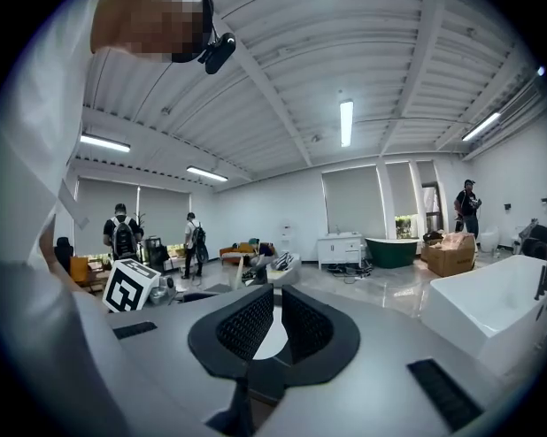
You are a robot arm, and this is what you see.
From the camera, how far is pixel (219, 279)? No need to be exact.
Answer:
The camera is separated from pixel (219, 279) by 280 centimetres.
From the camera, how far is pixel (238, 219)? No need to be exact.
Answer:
The camera is separated from pixel (238, 219) by 455 centimetres.
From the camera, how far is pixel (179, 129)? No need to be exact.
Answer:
The camera is separated from pixel (179, 129) by 178 centimetres.
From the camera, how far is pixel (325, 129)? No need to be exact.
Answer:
The camera is separated from pixel (325, 129) by 219 centimetres.
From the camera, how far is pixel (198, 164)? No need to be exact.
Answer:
The camera is separated from pixel (198, 164) by 307 centimetres.
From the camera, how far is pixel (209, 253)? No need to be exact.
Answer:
The camera is separated from pixel (209, 253) by 455 centimetres.
